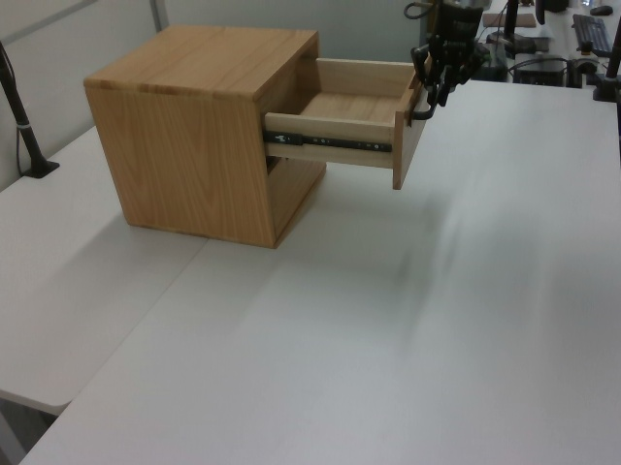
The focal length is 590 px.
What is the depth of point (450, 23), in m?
0.977
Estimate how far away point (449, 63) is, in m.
1.036
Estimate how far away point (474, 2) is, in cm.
94.6
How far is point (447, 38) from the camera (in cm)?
99.0
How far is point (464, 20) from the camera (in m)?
0.969
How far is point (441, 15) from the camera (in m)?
0.984
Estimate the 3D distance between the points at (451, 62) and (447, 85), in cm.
4.5
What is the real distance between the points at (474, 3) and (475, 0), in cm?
0.5
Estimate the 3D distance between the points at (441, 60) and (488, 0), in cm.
11.9
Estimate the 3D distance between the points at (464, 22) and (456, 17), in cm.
1.5
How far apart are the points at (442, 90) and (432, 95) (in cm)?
2.7
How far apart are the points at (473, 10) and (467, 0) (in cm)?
2.9
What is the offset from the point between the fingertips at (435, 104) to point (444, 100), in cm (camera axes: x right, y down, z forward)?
1.5, -0.4, -1.4
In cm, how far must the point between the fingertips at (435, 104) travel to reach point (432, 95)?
2.6
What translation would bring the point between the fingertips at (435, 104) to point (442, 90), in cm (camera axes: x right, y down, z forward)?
1.2, -2.3, -1.0
